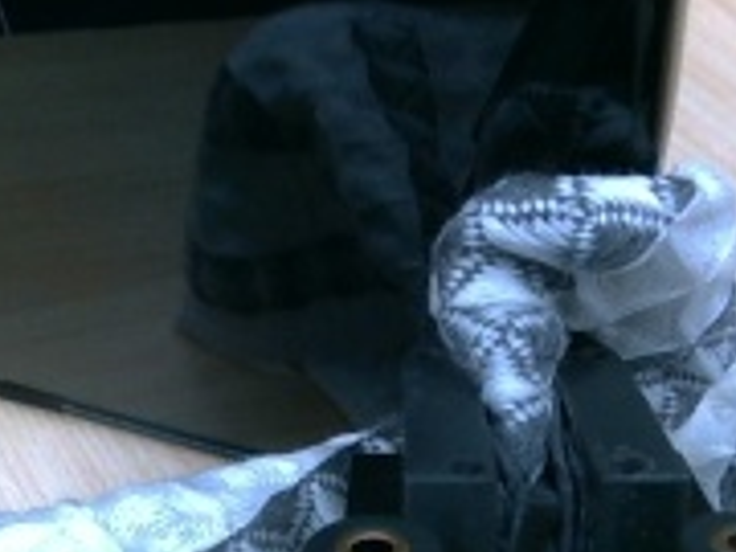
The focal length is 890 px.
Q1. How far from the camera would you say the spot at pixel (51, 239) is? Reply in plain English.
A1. 5.1 in from the camera.

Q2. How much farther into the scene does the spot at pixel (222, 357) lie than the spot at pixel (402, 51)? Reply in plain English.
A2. Close to 2.0 in.

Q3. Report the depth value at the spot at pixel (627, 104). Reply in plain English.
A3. Looks like 3.0 in.

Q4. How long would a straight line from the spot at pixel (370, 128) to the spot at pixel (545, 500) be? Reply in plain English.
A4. Roughly 1.5 in.

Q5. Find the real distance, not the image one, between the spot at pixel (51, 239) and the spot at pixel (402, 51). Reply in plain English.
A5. The distance is about 2.9 in.

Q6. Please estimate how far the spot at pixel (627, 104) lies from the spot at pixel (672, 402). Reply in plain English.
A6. approx 1.5 in

